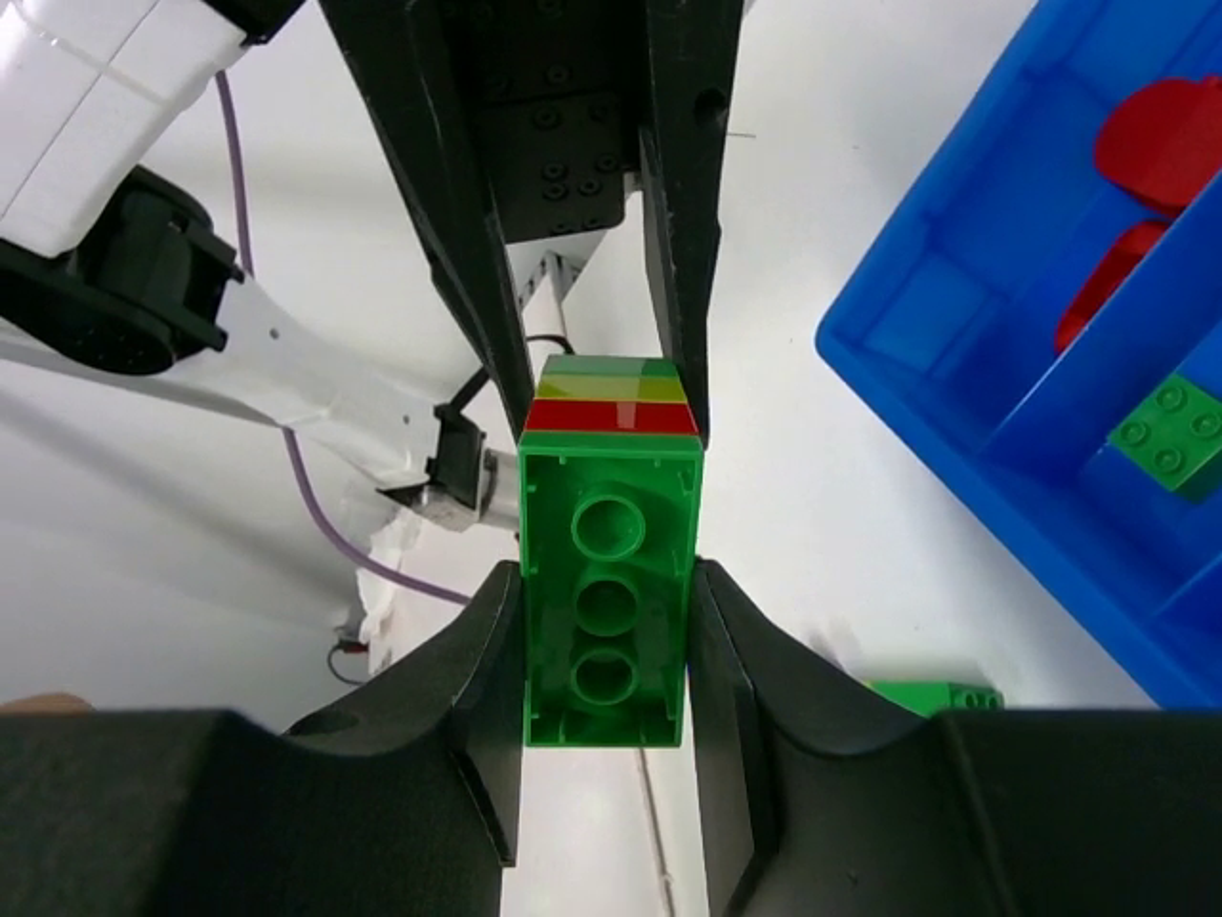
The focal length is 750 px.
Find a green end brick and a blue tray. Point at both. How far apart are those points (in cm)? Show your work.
Green end brick: pixel (608, 497), depth ≈ 12.7 cm
Blue tray: pixel (940, 329), depth ≈ 34.4 cm
Difference across the image ≈ 16.3 cm
Depth difference = 34.4 - 12.7 = 21.7 cm
Total distance = sqrt(difference across the image^2 + depth difference^2) = sqrt(16.3^2 + 21.7^2) = 27.1 cm
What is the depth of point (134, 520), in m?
1.177
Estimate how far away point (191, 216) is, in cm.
40.3
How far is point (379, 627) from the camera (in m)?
1.067
